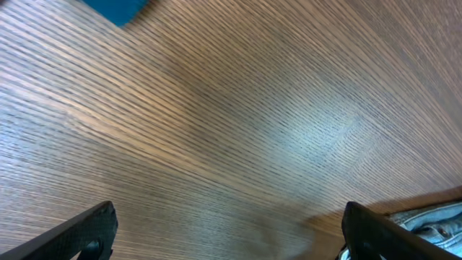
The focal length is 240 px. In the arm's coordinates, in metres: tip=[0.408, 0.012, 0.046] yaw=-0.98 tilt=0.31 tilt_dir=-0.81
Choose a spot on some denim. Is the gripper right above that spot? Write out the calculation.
Denim: pixel (434, 221)
Spot straight below the gripper: (202, 149)
Offset right in the picture ≈ 0.268 m
Offset up in the picture ≈ -0.132 m
Picture right, in the arm's axes = (cos(yaw), sin(yaw)) = (cos(-0.98), sin(-0.98)) = (0.557, -0.830)
Picture up, in the arm's axes = (-sin(yaw), cos(yaw)) = (0.830, 0.557)
Move = offset right × picture right + offset up × picture up = 0.268 × (0.557, -0.830) + (-0.132) × (0.830, 0.557) = (0.040, -0.296) m
Goal = tip + move = (0.408, 0.012) + (0.040, -0.296) = (0.448, -0.284) m
Length of the move = √(0.040² + (-0.296)²) = 0.299 m
Lined up (within 0.02 m)? 0.299 ≥ 0.02, so no
